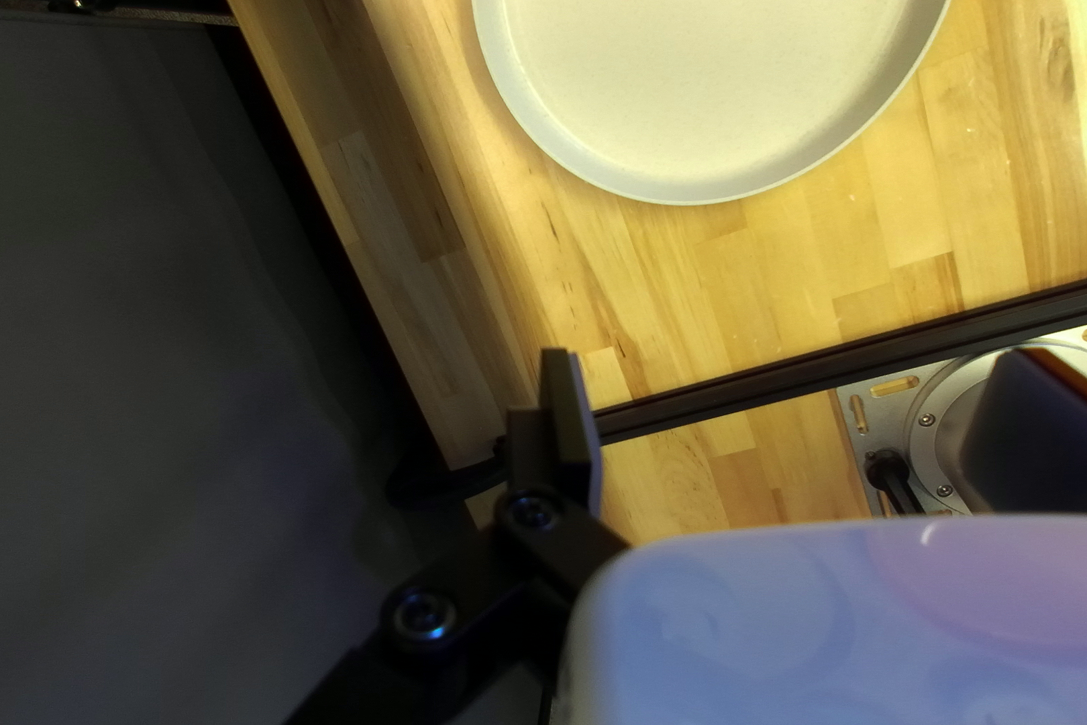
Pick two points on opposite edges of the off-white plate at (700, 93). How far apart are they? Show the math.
Actual span ≈ 21.4 cm
Edge pixels: (505, 103), (889, 103)
Span in pixels = 889 − 505 = 384 px
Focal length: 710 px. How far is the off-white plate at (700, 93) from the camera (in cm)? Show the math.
Distance = focal length × actual span / span in pixels = 710 × 21.4 / 384 = 39.6 cm
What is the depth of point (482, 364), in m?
0.517
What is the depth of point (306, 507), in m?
0.552
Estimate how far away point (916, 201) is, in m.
0.417
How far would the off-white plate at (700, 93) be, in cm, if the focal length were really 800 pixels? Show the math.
Distance = focal length × actual span / span in pixels = 800 × 21.4 / 384 = 44.6 cm
